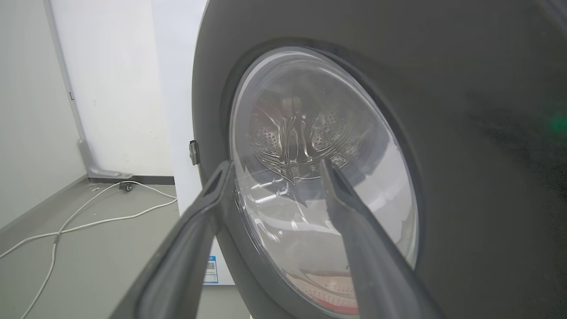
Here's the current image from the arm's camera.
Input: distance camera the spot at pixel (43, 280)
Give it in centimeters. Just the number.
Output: 62.0
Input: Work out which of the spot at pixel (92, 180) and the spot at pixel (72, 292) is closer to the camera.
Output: spot at pixel (72, 292)
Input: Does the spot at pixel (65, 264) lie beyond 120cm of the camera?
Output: no
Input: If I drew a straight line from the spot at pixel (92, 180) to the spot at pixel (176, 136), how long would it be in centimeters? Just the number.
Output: 102.5
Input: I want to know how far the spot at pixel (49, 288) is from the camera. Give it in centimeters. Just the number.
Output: 59.9
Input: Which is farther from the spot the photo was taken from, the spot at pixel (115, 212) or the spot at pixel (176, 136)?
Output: spot at pixel (115, 212)
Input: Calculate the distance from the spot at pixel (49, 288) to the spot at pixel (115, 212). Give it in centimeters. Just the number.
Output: 36.7
